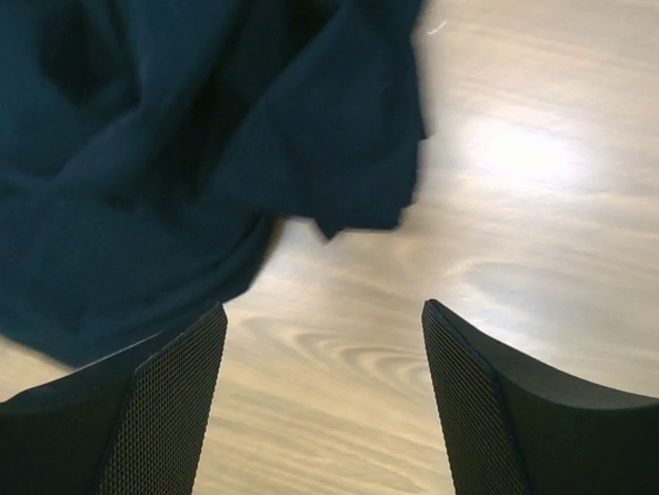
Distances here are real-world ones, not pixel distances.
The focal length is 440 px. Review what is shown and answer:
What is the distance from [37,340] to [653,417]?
34.2 cm

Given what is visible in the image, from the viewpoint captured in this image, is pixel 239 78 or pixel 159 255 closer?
pixel 239 78

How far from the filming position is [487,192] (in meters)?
0.236

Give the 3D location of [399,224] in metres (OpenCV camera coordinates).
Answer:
(0.038, -0.013, 0.241)

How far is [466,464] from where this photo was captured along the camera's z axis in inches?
3.96

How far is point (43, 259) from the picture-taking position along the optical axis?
282mm

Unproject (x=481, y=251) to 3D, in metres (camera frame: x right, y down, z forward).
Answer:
(0.085, 0.002, 0.242)

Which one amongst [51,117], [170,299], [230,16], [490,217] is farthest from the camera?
[170,299]

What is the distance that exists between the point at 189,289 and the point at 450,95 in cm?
18.5

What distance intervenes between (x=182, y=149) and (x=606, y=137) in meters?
0.220

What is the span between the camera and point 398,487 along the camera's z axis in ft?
0.914

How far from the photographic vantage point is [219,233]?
25.8 centimetres

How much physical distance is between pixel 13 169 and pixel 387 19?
191 millimetres

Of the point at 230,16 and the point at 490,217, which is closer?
the point at 230,16

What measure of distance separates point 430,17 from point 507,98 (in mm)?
57

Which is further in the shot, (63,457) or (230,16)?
(230,16)

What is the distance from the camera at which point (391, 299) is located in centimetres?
25.5

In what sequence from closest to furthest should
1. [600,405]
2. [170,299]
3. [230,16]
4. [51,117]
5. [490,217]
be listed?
[600,405]
[230,16]
[51,117]
[490,217]
[170,299]

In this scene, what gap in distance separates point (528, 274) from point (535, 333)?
0.035m

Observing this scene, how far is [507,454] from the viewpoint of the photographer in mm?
75

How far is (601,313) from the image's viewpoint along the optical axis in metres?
0.238

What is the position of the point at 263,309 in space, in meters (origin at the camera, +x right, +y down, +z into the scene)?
(-0.040, 0.038, 0.269)

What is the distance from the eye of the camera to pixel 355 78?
0.649 feet
